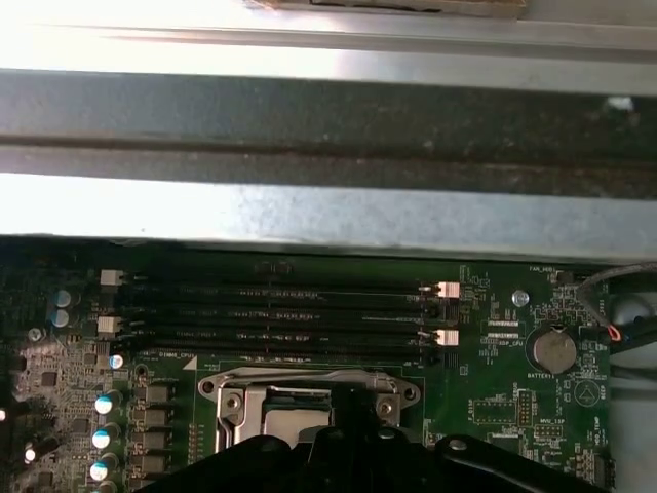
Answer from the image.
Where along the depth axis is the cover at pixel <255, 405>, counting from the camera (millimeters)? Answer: Estimated at 182mm.
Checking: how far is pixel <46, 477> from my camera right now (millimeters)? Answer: That's 184mm.
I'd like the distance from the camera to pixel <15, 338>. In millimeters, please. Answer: I'd say 189mm.
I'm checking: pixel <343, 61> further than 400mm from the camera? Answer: no
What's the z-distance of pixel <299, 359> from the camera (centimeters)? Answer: 19cm.
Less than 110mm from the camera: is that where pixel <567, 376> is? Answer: no
